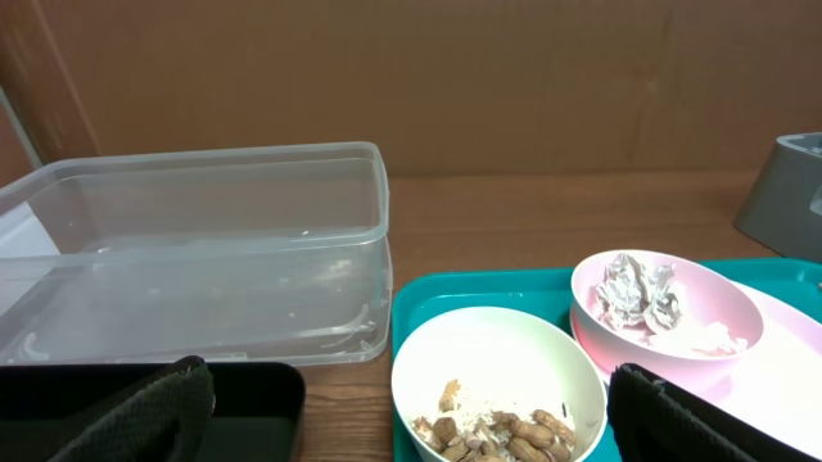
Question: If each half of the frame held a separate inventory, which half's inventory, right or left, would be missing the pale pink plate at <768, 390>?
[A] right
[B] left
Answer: [B]

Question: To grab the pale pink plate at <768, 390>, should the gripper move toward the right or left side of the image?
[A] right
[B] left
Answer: [A]

